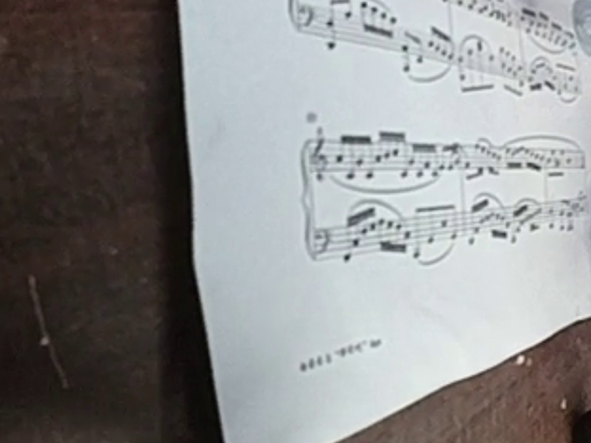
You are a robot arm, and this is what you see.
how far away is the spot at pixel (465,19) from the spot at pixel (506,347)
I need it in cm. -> approximately 9.7 centimetres
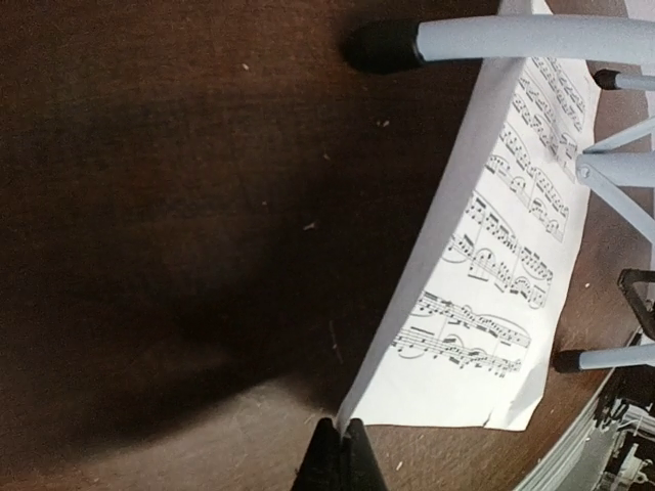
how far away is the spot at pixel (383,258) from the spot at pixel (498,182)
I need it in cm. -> approximately 7.7 centimetres
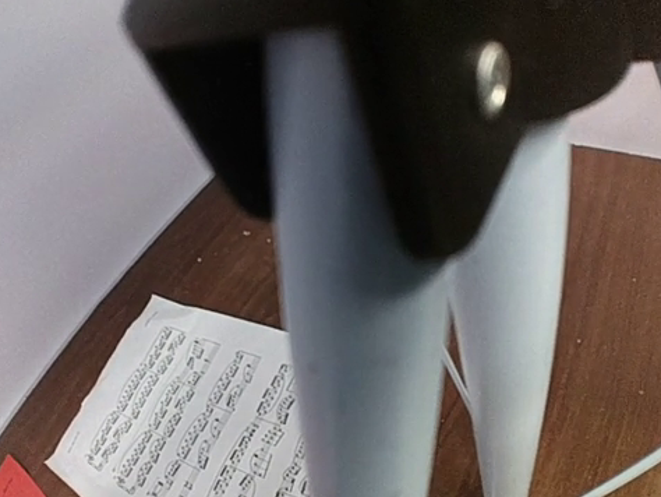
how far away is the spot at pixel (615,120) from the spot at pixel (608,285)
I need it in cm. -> approximately 23.0 centimetres
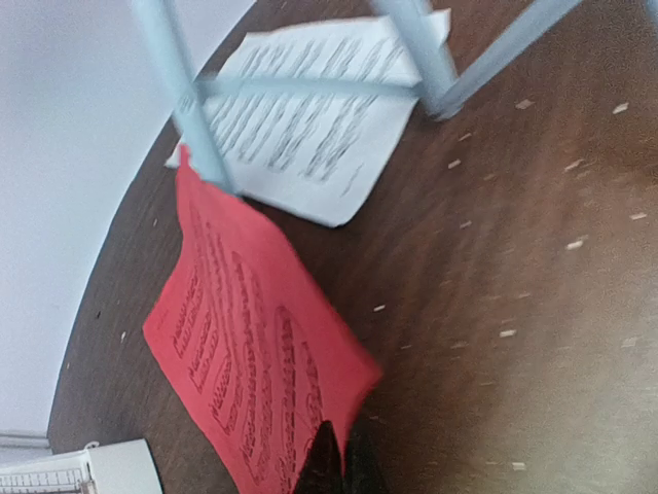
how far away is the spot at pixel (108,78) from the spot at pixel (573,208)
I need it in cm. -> approximately 54.6 centimetres
